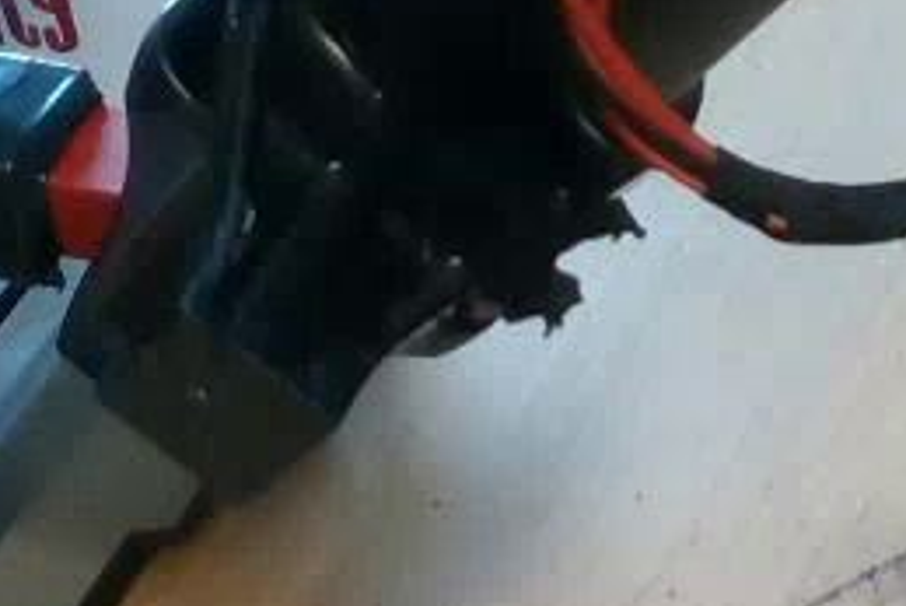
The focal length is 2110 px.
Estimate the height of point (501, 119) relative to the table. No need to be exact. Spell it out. seventeen centimetres
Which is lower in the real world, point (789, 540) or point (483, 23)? point (789, 540)
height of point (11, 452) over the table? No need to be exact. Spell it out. six centimetres
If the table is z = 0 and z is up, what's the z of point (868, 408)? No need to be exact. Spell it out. zero centimetres
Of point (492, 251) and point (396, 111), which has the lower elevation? point (492, 251)
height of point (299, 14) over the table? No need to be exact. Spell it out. nineteen centimetres
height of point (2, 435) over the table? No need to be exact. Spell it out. six centimetres
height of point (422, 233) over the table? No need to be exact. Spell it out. fifteen centimetres
